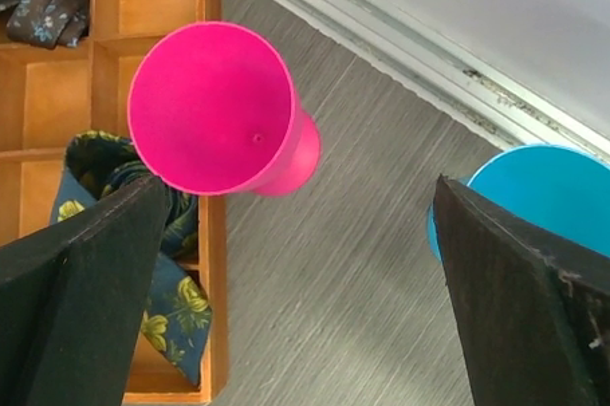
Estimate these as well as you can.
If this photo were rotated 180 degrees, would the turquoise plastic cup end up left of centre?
Yes.
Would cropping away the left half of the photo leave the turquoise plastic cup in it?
Yes.
